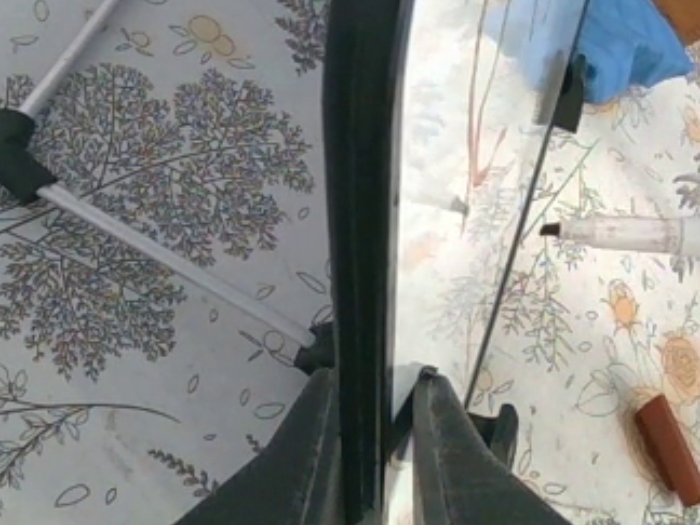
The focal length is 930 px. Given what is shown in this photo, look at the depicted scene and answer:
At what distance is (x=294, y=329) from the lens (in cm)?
27.5

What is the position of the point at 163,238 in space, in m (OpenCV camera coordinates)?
(-0.052, -0.007, 0.262)

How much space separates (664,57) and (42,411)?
0.994ft

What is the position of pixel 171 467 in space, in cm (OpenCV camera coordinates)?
(-4.5, 5.2, 23.7)

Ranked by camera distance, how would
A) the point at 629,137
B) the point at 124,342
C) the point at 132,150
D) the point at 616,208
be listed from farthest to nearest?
the point at 629,137 → the point at 616,208 → the point at 132,150 → the point at 124,342

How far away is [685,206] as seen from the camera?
1.394 ft

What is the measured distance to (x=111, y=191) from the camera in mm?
258

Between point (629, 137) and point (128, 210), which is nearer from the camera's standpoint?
point (128, 210)

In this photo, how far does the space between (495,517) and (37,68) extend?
0.22 meters

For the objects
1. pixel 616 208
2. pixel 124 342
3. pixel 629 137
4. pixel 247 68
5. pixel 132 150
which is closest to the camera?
pixel 124 342

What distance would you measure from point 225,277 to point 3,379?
0.227 feet

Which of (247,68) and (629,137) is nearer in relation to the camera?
(247,68)

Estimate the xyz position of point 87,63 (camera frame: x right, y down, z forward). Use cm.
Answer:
(-7.5, -5.7, 27.1)

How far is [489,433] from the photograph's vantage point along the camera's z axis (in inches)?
11.55

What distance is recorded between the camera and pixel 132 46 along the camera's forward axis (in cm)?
28.2

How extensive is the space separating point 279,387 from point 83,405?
0.184 feet

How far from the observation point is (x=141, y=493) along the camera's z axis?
0.23m

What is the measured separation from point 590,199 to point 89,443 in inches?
9.34

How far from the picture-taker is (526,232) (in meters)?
0.35

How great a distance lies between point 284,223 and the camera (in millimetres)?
287

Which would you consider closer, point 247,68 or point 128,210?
point 128,210

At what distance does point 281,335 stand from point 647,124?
24.4 cm

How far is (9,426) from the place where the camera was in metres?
0.22
